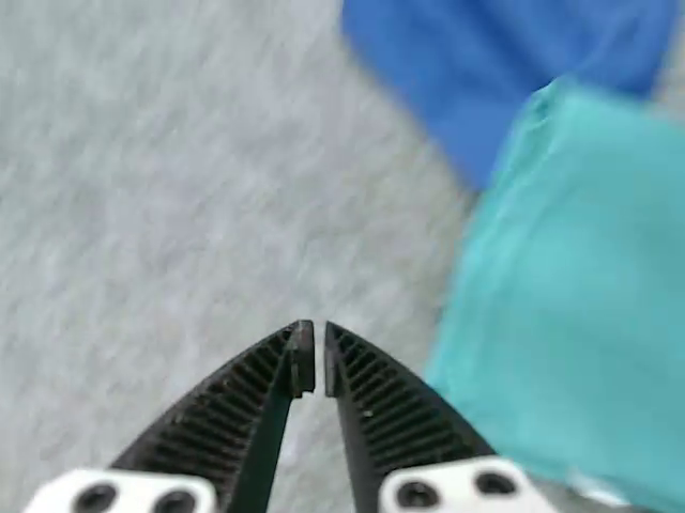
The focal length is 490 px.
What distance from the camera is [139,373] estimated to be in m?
0.213

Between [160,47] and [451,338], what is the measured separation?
0.570 ft

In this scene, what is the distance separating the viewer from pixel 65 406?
216 mm

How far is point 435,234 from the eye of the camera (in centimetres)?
20.4

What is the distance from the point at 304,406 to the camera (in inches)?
8.20

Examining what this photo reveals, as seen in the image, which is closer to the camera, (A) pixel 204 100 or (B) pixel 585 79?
(B) pixel 585 79

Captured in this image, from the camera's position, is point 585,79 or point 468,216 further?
point 468,216

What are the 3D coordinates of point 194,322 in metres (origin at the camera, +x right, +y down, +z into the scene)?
(-0.060, 0.031, 0.212)

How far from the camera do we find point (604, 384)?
19.4 cm

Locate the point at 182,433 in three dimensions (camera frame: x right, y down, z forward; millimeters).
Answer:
(-26, 32, 86)

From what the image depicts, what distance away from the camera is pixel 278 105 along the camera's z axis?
0.679ft

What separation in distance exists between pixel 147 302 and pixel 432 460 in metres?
0.164

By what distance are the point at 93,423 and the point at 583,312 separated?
211mm

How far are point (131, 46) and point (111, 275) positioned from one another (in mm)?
99

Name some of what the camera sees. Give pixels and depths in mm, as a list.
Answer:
- blue shirt (503, 64): 185 mm

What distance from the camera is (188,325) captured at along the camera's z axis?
0.212 meters

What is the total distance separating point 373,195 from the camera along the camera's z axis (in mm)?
205
